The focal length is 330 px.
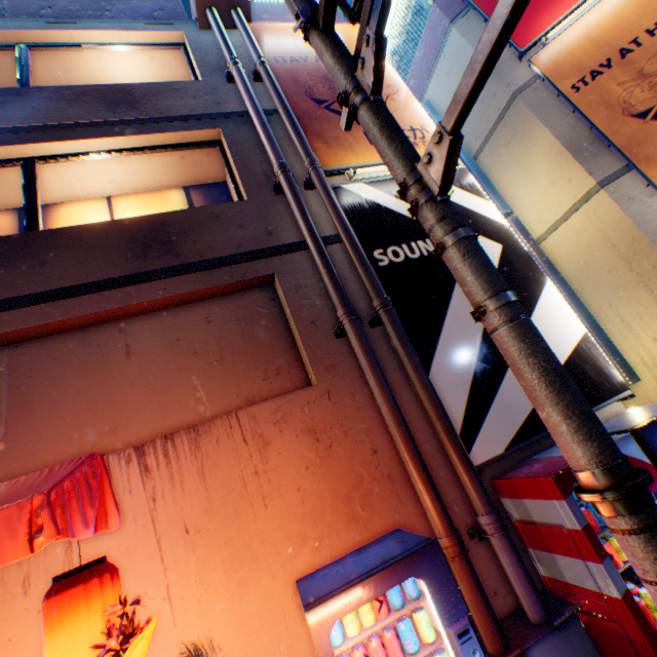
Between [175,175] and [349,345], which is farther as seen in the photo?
[175,175]

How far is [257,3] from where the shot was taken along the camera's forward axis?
762 centimetres

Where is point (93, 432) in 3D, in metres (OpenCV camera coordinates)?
(-2.52, 1.12, 3.53)

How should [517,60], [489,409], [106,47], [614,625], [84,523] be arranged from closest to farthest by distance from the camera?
[84,523] < [614,625] < [489,409] < [106,47] < [517,60]

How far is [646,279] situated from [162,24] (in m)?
10.7

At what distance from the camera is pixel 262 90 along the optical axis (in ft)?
20.2

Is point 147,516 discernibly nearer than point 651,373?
Yes

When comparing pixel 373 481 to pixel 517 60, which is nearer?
pixel 373 481

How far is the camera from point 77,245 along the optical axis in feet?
13.6

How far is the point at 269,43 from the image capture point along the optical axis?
6.55 m

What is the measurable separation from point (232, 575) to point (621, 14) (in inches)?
449

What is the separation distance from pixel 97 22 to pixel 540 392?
9435mm

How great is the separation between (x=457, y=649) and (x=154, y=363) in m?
3.87

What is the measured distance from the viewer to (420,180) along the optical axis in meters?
1.97

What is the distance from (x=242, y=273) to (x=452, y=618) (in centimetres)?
401

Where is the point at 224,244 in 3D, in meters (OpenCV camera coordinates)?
(-1.43, -1.15, 4.52)

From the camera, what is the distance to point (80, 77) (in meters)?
6.59

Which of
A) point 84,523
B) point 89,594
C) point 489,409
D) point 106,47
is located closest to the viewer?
point 89,594

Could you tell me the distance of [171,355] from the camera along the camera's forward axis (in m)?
4.02

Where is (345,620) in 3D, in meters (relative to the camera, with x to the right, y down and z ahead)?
(0.12, 2.13, 2.39)

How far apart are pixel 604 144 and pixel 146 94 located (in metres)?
8.72

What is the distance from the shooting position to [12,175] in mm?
4969

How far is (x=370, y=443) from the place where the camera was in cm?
368
